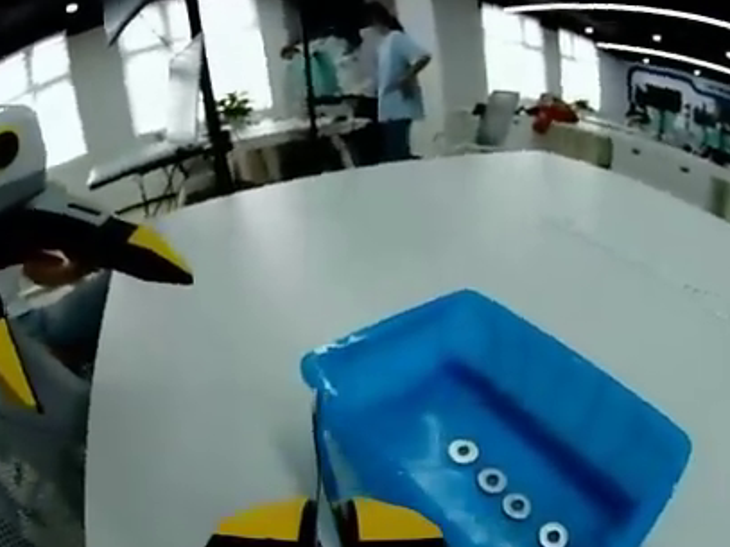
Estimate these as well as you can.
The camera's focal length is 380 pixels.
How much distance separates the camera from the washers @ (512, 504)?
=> Around 15.0cm.
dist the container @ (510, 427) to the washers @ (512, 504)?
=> They're about 5.1cm apart.
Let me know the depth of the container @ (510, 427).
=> It's roughly 19.4cm from the lens.
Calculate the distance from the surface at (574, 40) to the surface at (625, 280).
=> About 626.5cm, straight-line.
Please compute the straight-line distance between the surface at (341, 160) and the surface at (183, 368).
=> That's roughly 212.5cm.
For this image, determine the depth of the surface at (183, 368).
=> Close to 25.3cm.
